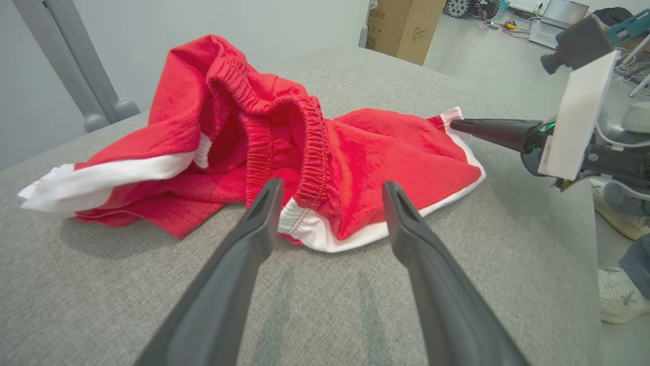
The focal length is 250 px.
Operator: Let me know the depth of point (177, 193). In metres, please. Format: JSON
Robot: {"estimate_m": 0.175}
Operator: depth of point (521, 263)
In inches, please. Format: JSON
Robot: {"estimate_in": 6.7}
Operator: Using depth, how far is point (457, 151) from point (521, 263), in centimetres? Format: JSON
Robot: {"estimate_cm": 11.0}
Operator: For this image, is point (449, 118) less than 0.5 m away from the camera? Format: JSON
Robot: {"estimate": true}
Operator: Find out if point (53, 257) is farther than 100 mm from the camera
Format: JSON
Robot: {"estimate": true}
